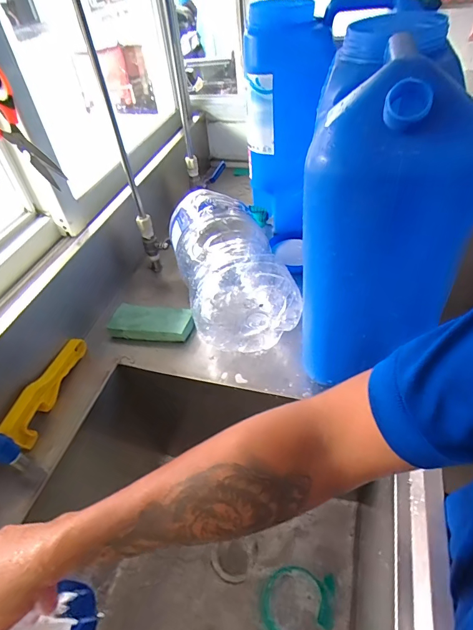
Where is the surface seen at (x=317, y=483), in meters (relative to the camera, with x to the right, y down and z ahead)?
(0.061, 0.126, 0.281)

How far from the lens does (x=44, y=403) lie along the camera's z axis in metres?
0.587

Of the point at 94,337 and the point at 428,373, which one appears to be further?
the point at 94,337

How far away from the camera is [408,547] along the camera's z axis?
42.1cm

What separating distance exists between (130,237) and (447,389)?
0.714 metres

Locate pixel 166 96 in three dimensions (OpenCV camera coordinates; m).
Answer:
(-0.201, -0.632, 1.080)

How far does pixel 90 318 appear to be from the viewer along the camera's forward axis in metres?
0.717

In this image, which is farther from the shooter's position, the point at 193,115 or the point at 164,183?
the point at 193,115

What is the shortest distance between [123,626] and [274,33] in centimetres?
109.2

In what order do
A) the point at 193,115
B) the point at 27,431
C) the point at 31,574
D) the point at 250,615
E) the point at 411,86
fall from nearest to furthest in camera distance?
the point at 31,574 < the point at 411,86 < the point at 27,431 < the point at 250,615 < the point at 193,115

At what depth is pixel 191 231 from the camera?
66.1cm

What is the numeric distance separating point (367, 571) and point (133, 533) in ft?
2.016

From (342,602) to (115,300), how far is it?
2.515ft

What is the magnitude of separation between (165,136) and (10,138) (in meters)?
0.400

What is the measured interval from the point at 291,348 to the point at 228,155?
2.435 ft

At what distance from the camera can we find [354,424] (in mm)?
261

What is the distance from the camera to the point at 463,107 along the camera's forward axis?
0.305 metres

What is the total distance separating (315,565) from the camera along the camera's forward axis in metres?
0.736

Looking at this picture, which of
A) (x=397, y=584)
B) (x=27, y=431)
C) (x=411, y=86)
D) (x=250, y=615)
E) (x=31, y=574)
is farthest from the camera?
(x=250, y=615)

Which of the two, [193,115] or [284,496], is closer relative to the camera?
[284,496]

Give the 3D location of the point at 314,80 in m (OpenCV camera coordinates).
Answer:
(0.132, -0.400, 0.636)

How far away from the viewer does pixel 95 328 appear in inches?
28.24

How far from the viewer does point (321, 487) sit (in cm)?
28.2
